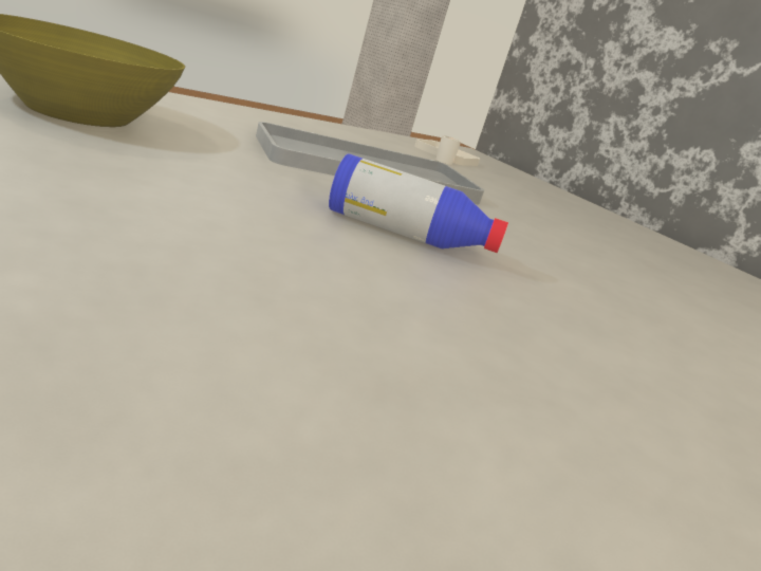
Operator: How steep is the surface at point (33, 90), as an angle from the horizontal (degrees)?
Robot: 51 degrees.
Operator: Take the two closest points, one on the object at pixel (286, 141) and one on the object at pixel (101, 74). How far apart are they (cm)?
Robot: 11.5 cm.
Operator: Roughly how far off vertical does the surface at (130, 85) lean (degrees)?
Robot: 28 degrees.
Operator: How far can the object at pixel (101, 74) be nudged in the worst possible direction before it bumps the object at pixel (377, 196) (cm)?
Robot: 20.9 cm.
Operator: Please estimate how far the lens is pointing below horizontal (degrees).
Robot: 21 degrees.
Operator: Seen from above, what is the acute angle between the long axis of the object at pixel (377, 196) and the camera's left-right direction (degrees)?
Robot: 14 degrees.
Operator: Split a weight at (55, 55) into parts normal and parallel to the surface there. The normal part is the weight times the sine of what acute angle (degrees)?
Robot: 17 degrees.
